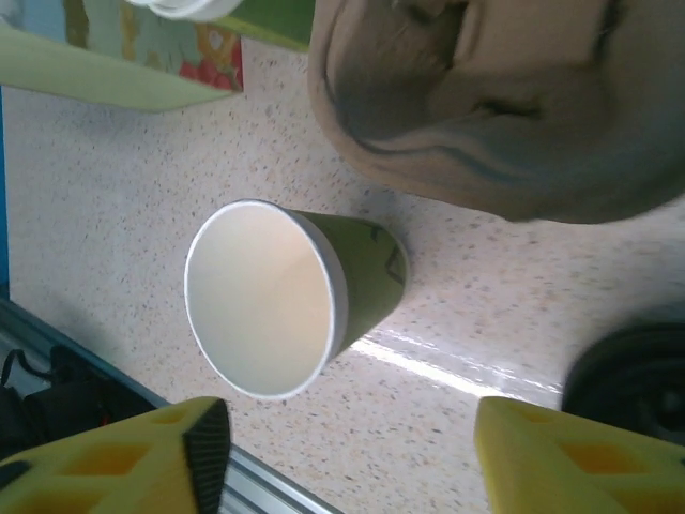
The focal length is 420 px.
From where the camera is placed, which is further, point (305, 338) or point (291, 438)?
point (291, 438)

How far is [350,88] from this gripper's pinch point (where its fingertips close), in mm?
95

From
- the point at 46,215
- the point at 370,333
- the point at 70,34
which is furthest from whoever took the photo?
the point at 46,215

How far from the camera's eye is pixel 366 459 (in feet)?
0.966

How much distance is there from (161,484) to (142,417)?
2.0cm

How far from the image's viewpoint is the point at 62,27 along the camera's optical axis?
211 mm

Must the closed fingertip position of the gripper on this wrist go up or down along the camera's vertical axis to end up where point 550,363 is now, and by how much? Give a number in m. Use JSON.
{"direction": "down", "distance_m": 0.020}

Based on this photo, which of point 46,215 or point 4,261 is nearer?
point 46,215

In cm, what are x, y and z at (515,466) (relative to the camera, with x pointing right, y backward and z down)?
(3.0, -7.3, 3.6)

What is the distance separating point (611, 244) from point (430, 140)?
145 mm

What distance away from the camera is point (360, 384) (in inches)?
11.43

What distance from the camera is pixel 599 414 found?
0.166 m

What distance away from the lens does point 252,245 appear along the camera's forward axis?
0.209m

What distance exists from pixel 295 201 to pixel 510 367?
177mm

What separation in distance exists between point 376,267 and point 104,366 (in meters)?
0.406

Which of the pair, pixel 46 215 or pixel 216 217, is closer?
pixel 216 217

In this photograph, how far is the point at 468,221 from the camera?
23.8 cm

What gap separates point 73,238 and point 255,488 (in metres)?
0.344

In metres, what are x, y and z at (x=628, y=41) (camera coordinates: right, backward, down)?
(0.068, -0.099, -0.052)

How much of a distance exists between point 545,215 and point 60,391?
507 millimetres

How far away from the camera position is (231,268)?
21.1 centimetres

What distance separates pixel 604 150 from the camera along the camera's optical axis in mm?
86

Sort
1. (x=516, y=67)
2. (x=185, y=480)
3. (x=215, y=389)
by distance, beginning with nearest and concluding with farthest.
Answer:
(x=185, y=480), (x=516, y=67), (x=215, y=389)

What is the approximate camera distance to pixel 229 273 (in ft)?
0.692

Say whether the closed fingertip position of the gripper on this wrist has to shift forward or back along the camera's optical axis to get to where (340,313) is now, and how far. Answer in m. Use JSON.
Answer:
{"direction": "forward", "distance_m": 0.074}

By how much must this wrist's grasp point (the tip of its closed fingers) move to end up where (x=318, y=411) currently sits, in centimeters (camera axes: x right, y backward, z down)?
(-2.1, -22.0, 7.8)

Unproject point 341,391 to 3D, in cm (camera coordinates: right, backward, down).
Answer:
(-0.2, -29.9, 9.3)
